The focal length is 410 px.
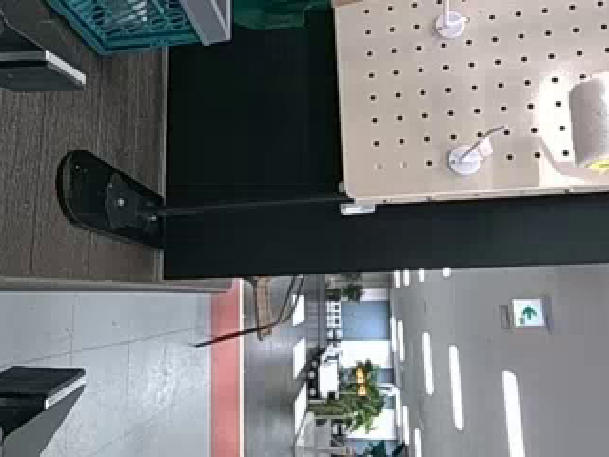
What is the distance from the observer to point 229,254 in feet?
1.873

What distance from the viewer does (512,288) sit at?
154.12 inches

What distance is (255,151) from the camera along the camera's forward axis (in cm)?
57.8

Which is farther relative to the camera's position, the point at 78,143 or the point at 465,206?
the point at 465,206

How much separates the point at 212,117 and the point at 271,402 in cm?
373.5

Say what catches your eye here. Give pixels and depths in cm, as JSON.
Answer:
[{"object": "empty white hook", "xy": [469, 158], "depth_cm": 47.2}, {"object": "roller", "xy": [600, 120], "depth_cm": 37.7}]

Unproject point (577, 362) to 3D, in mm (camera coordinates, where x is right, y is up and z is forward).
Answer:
(2201, -1087, 3470)

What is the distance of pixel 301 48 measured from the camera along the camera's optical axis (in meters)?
0.589

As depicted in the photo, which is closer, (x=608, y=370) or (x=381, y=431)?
(x=608, y=370)

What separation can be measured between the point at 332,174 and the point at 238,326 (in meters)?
3.072

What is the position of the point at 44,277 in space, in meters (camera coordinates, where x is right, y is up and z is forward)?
(-0.243, -0.045, 0.370)

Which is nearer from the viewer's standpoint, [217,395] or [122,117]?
[122,117]

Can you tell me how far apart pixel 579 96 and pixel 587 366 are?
12.532 ft

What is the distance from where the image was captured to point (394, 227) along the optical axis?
538mm

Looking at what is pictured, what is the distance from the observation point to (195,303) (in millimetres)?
2683

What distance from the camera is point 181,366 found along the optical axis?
2426 millimetres

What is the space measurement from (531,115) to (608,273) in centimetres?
365.6

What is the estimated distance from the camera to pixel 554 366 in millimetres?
3588
